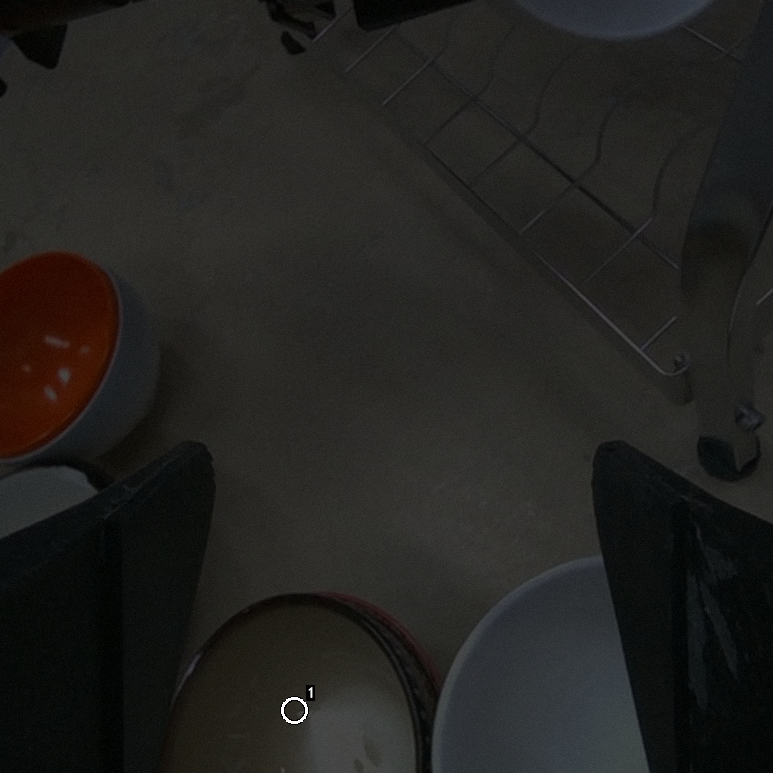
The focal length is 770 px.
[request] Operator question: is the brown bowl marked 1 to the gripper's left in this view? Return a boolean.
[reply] true
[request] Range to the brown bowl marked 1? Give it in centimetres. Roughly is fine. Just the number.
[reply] 30
